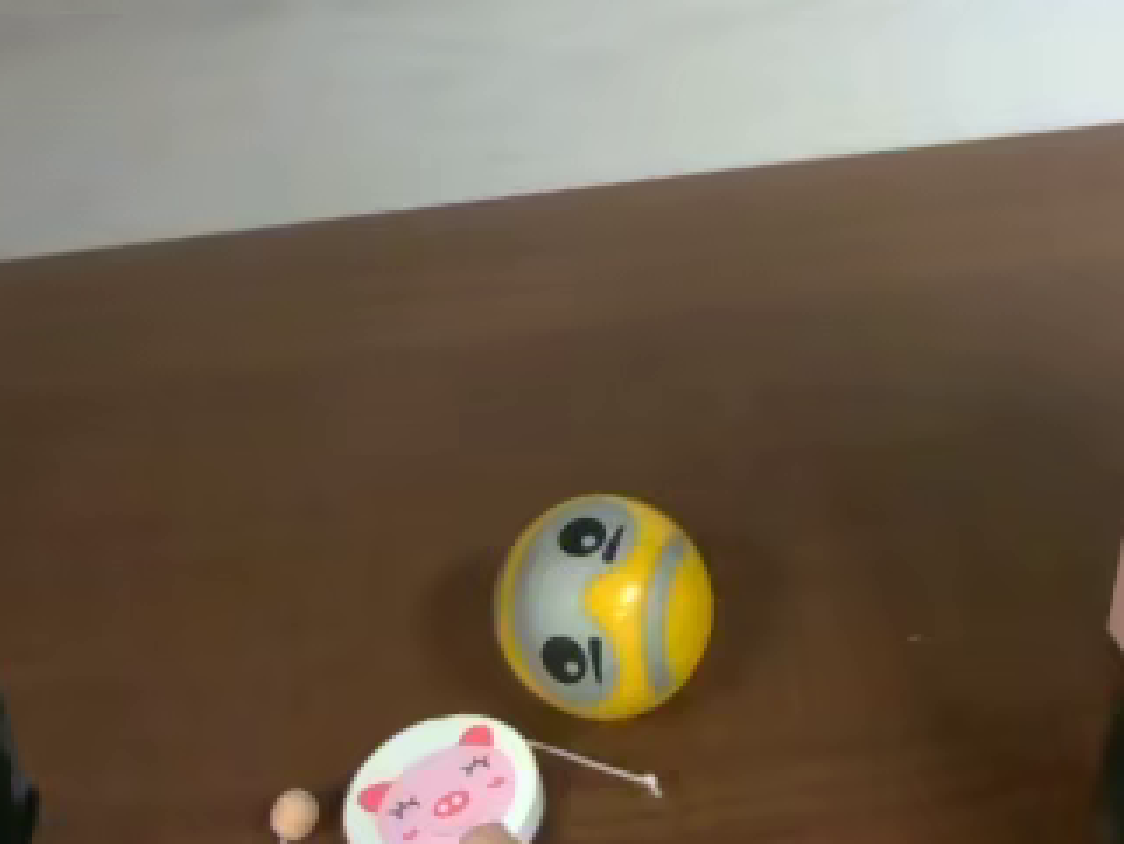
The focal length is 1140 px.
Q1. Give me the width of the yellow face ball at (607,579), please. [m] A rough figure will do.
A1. about 0.06 m

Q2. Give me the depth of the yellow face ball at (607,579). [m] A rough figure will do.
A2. about 0.28 m

